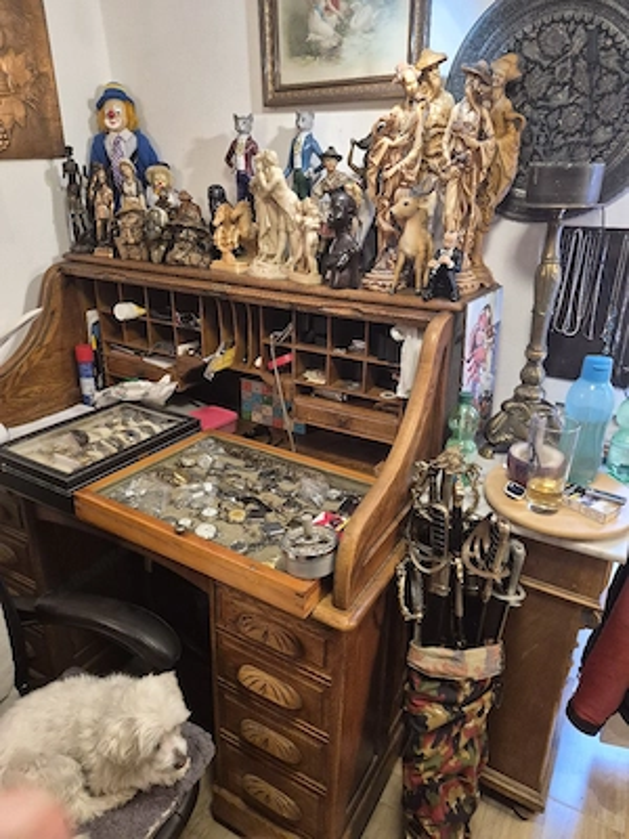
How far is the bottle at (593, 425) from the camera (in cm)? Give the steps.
Edge pixels: (601, 354), (571, 484)
Real span ≈ 30.1 cm
Apparent span = √((601 − 571)² + (484 − 354)²) = 133 px
Focal length ≈ 560 px
Depth = focal length × real span / apparent span = 560 × 30.1 / 133 = 126.7 cm
